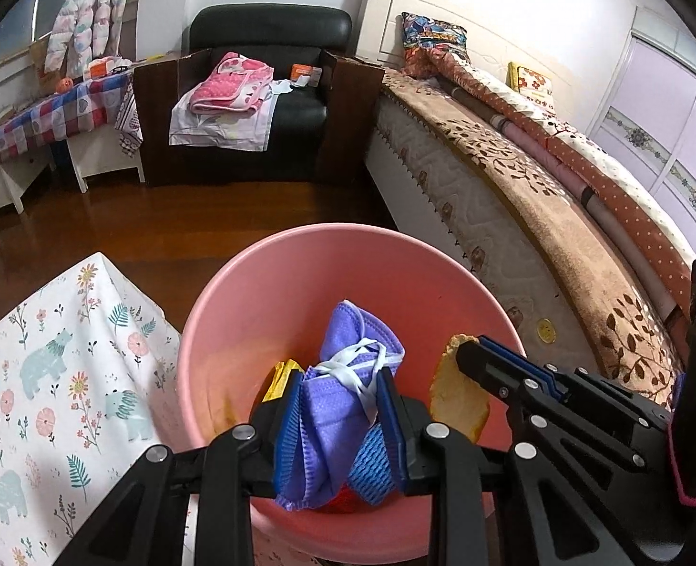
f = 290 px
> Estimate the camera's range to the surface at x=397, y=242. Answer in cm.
Around 23.5 cm
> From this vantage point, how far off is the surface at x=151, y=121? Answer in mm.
Around 795 mm
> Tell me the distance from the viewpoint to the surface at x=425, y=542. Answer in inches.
Around 3.8 in
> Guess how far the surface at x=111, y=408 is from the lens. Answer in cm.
Around 12.6 cm
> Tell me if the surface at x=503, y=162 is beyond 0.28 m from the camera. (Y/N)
Y
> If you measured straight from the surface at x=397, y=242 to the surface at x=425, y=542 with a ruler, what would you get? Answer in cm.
Around 20.9 cm
